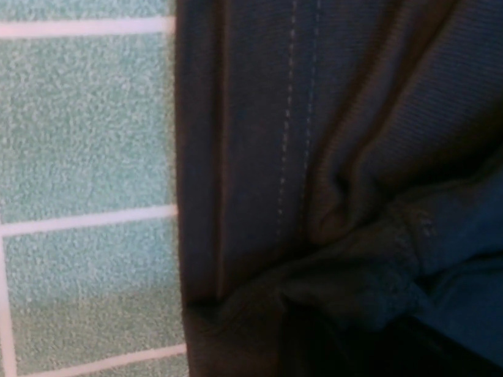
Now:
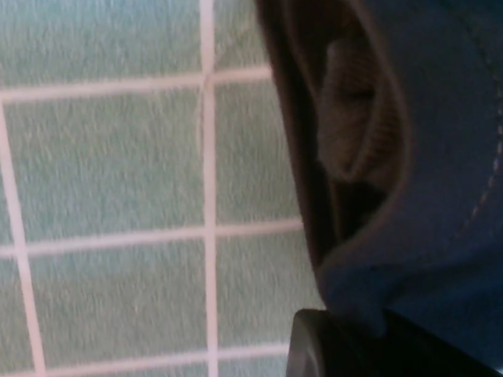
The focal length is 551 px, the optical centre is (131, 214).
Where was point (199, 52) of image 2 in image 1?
out of view
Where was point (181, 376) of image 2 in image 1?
out of view
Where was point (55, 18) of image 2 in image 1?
out of view
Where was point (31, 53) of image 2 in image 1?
out of view
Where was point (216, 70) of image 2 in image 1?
out of view
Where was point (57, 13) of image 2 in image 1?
out of view
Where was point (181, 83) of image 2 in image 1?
out of view
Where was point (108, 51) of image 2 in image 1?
out of view
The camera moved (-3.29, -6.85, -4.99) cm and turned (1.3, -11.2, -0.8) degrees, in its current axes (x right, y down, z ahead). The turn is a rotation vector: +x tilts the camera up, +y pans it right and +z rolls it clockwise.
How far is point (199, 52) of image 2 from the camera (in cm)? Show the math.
Match in image 1: out of view, so can't triangulate
Depth ≈ 12.1 cm
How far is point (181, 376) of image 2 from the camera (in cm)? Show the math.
Match in image 1: out of view, so can't triangulate
Depth ≈ 15.5 cm
